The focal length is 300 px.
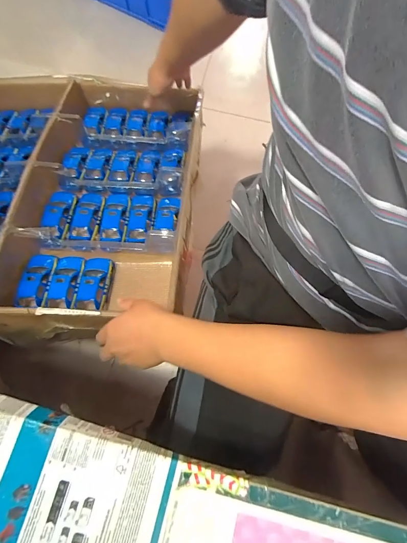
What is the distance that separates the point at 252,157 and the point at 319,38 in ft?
3.383

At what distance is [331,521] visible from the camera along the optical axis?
26.1 cm

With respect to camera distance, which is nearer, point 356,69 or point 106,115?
point 356,69

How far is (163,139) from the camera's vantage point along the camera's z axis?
27.66 inches

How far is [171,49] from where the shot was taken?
51.8 cm

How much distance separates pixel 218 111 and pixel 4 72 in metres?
1.190

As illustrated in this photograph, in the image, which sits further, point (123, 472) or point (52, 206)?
point (52, 206)

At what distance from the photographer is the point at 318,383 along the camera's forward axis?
25.5cm

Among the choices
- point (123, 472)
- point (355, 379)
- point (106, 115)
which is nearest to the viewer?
point (355, 379)

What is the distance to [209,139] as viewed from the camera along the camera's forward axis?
1146mm

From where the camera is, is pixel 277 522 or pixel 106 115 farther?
pixel 106 115

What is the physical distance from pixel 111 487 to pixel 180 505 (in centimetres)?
6.4

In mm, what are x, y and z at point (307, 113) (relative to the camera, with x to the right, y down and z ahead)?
(71, -107, 202)

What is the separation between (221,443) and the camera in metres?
0.366

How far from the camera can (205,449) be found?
0.361m

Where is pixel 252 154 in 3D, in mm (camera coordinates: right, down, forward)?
(191, -453, 1153)

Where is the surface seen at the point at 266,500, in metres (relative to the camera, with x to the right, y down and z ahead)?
(0.056, 0.203, 0.264)

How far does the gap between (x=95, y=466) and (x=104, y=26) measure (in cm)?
190.5

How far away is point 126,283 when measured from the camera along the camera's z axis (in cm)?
58.5

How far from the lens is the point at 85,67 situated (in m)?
1.497

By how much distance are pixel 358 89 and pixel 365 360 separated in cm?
20.4

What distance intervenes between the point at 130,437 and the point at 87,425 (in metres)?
0.044

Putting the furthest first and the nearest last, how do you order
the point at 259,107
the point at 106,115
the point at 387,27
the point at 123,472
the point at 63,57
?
the point at 63,57, the point at 259,107, the point at 106,115, the point at 123,472, the point at 387,27
